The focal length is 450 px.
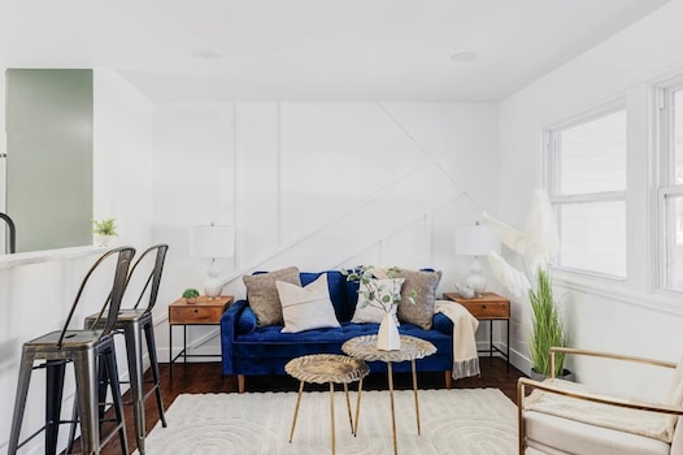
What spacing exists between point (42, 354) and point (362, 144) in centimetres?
341

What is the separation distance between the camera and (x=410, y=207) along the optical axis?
4681mm

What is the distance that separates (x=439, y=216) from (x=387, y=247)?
636 millimetres

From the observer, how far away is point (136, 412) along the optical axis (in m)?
2.56

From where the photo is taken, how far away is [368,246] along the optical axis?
4.63 metres

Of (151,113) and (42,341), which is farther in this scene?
(151,113)

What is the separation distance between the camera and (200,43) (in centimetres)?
308

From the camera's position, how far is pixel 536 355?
3.44 m

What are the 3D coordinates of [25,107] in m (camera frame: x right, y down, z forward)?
(-2.50, -0.95, 3.53)

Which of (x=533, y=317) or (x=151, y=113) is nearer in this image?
(x=533, y=317)

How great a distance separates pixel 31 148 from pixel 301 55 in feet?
7.46

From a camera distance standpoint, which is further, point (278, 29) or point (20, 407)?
point (278, 29)

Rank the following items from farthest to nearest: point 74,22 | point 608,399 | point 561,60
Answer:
point 561,60, point 74,22, point 608,399

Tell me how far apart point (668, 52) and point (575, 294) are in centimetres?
171

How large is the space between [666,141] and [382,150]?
8.22 feet

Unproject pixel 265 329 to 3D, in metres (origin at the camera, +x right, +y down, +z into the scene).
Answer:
(-0.64, 0.87, 3.77)

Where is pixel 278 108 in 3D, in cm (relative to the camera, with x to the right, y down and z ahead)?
(-65, -121, 461)

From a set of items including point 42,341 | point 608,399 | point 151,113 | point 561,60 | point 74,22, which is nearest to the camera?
point 608,399

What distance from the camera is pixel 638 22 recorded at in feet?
9.18

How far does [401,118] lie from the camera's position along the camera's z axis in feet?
15.4

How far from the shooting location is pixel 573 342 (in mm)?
3428

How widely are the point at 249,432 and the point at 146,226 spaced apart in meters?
2.37

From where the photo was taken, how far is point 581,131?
3.62 metres
